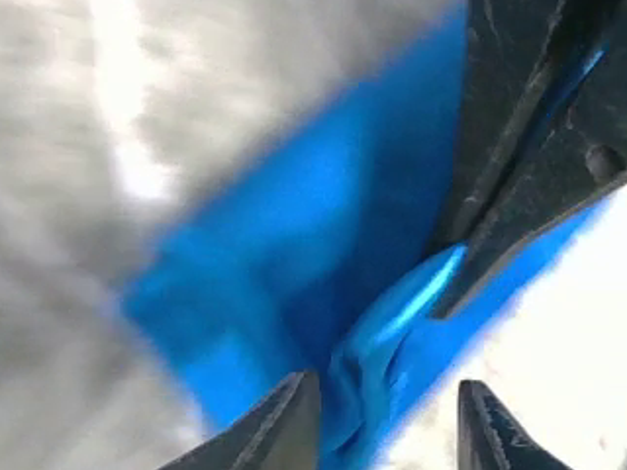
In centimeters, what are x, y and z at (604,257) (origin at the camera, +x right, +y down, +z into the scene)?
(12.1, 0.9, 30.7)

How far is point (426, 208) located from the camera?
0.714 ft

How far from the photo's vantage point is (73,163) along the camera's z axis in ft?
0.586

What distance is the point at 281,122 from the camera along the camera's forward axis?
21.0 centimetres

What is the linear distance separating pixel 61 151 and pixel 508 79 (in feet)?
0.320

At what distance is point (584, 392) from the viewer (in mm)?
307

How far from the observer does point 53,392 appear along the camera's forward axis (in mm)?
178

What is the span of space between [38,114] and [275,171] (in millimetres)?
58

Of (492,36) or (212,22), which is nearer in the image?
(492,36)

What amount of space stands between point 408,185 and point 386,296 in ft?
0.174

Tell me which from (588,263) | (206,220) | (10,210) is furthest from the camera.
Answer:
(588,263)

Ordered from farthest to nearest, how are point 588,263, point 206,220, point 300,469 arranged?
point 588,263 → point 206,220 → point 300,469

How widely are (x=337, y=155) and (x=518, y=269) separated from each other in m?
0.075

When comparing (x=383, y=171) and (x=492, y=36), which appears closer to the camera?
(x=492, y=36)

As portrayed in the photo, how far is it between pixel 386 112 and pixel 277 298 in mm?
63

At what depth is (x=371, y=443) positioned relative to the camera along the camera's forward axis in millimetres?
193

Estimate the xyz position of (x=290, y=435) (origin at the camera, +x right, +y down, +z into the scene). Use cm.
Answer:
(-0.3, 3.1, 11.7)

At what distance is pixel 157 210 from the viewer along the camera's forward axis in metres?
0.191

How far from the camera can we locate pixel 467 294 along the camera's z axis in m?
0.186

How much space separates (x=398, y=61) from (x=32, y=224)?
113 millimetres

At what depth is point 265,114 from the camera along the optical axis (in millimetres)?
207

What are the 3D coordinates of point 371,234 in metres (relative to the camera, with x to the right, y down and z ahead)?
(0.016, 0.000, 0.211)

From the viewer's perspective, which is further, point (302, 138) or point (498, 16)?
point (302, 138)
